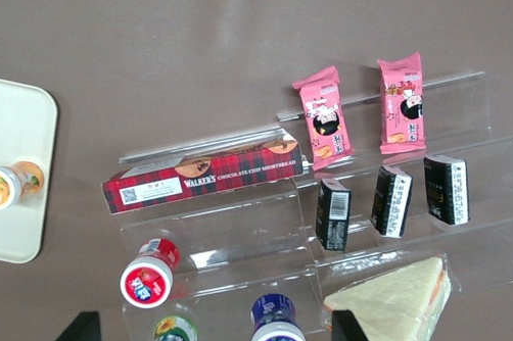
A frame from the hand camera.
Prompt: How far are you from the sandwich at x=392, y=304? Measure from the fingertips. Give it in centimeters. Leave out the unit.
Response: 30.7

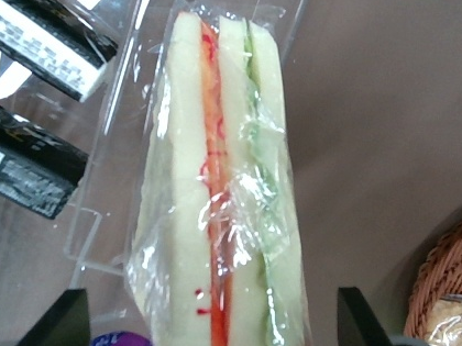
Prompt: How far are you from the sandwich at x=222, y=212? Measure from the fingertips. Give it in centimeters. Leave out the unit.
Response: 3.2

